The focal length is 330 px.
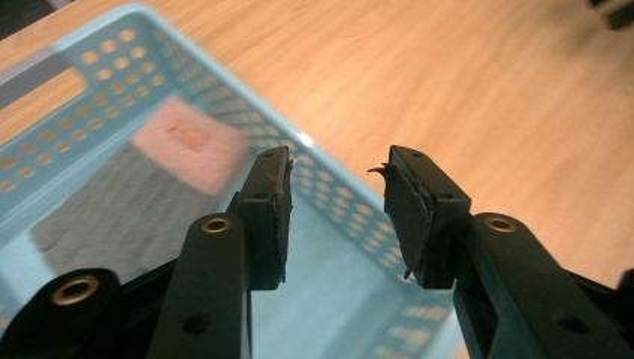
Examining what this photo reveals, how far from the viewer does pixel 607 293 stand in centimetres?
6.2

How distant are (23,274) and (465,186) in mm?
342

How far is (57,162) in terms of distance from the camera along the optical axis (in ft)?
0.846

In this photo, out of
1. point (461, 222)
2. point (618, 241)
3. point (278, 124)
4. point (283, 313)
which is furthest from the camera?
point (618, 241)

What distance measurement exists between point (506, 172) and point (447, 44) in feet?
0.476

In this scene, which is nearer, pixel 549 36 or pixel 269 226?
pixel 269 226

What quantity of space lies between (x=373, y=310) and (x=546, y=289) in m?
0.185

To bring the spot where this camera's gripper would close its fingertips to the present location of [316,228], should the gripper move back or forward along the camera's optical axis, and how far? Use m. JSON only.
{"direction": "forward", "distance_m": 0.136}

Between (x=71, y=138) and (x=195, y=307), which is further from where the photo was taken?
(x=71, y=138)

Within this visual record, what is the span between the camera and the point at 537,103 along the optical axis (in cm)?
29.7

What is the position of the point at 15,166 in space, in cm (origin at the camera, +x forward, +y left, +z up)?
(23.7, 22.1, 1.0)

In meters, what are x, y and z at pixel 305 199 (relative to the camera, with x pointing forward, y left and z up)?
(0.250, 0.009, -0.015)

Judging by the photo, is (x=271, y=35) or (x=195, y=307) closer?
(x=195, y=307)

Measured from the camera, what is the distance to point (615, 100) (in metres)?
0.298

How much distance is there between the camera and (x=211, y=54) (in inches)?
12.59

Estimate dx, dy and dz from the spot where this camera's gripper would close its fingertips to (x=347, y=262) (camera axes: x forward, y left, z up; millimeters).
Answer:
(126, -12, -59)

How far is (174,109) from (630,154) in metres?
0.377

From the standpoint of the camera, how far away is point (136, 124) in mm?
287

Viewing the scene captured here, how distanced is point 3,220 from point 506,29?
48.4 cm

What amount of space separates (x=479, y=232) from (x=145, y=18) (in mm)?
260

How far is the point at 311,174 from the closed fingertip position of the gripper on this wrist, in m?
0.095

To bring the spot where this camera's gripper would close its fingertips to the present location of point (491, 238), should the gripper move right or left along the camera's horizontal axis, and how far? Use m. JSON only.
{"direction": "right", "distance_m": 0.027}

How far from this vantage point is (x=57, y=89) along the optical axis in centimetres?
30.0

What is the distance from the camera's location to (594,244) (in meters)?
0.246

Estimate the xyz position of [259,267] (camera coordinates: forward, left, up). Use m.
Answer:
(0.082, 0.015, -0.022)

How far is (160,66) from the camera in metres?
0.272

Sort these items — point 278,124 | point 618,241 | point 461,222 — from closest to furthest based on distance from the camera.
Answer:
1. point 461,222
2. point 278,124
3. point 618,241
